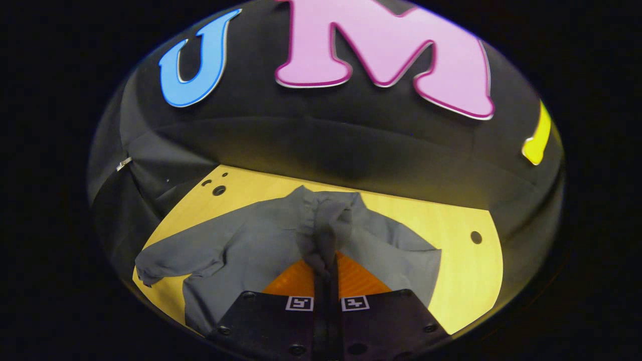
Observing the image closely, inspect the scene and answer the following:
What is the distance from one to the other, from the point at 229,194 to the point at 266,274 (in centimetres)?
33.7

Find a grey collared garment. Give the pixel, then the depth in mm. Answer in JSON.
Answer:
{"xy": [241, 250], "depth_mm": 306}

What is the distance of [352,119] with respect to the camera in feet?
0.842

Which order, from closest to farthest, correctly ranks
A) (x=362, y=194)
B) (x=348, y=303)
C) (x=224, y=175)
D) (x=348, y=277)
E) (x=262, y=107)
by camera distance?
(x=348, y=303)
(x=348, y=277)
(x=262, y=107)
(x=362, y=194)
(x=224, y=175)

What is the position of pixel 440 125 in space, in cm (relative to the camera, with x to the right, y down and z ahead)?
(20.8, -11.8, 21.0)

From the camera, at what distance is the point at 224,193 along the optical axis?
48.2cm

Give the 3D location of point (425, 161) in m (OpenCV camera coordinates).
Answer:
(0.223, -0.057, 0.293)

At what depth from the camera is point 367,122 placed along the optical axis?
25.4 cm

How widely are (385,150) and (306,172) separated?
0.230 metres

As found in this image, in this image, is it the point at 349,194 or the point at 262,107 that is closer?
the point at 262,107

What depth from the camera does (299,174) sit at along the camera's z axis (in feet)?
1.537

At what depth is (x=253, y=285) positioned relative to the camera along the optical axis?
0.797ft

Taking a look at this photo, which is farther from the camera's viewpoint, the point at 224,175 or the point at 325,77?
the point at 224,175

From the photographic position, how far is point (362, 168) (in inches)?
14.70

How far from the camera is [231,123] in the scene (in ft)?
1.078

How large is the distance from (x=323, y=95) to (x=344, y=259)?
259mm

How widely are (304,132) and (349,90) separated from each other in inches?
5.44

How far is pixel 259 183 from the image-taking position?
51.8 cm
